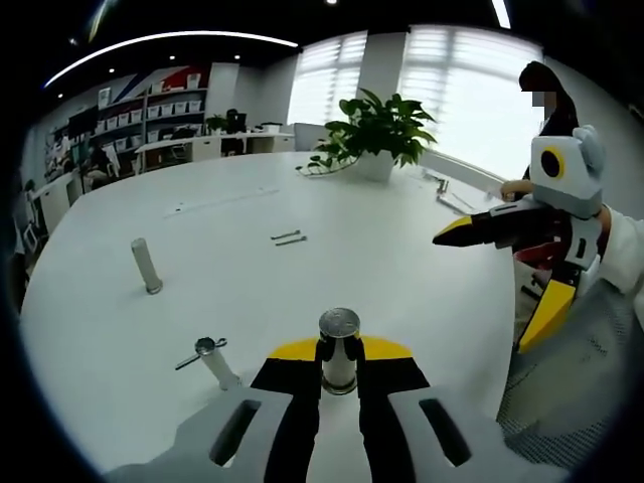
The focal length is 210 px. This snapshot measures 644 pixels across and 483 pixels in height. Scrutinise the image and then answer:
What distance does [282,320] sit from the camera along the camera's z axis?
199 millimetres

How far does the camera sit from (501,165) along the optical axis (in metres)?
1.61

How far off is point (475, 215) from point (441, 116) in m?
2.42

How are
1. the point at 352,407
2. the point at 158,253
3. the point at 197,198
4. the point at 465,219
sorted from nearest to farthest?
the point at 352,407
the point at 465,219
the point at 158,253
the point at 197,198

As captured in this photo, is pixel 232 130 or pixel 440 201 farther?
pixel 232 130

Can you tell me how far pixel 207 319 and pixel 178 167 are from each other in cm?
83.9

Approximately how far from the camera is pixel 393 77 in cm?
200.3

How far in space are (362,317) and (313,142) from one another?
1.62 metres

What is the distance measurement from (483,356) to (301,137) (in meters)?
1.67

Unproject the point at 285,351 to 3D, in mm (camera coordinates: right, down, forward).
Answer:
(-24, 51, 91)

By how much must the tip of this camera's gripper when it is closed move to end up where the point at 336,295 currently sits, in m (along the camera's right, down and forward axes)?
(-0.003, -0.001, 0.127)

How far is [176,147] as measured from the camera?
2934mm

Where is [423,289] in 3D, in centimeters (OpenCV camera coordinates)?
(12.0, 6.0, 27.5)

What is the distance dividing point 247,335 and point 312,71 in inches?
169.40

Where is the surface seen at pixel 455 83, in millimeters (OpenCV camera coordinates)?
(1326, -1818, 1581)

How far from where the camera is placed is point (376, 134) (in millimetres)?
664

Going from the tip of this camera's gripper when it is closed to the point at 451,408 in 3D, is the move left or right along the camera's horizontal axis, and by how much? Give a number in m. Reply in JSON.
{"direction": "right", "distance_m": 0.032}

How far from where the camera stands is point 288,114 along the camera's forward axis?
11.921 feet

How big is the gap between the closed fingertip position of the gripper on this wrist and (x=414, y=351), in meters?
0.11

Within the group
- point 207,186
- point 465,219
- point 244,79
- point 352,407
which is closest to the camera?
point 352,407

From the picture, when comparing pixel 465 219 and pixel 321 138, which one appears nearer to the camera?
pixel 465 219

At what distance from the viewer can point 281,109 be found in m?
3.74

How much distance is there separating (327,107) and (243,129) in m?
1.45

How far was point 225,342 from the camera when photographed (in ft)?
0.36

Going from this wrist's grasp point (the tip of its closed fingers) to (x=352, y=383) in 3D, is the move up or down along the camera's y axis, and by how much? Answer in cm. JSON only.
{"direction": "down", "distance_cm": 3.1}

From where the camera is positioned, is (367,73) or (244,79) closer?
(367,73)

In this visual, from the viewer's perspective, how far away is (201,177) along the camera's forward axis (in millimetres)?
561
